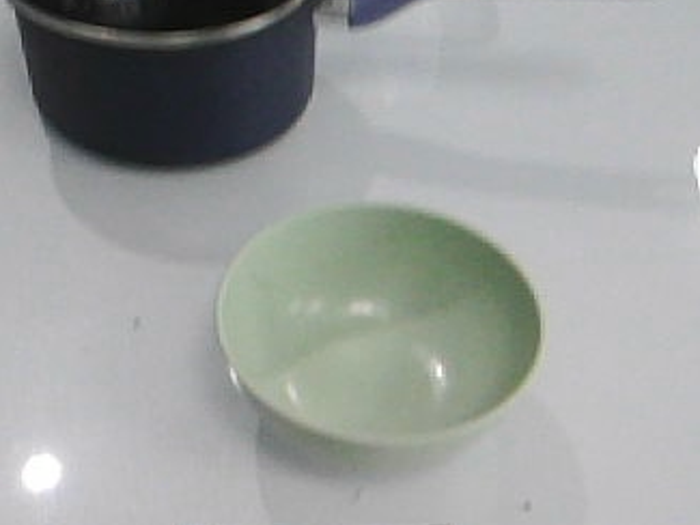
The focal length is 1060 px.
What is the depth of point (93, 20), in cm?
55.0
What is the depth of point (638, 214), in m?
0.566
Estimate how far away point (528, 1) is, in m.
0.702
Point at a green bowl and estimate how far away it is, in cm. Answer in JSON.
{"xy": [378, 323], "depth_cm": 50.3}
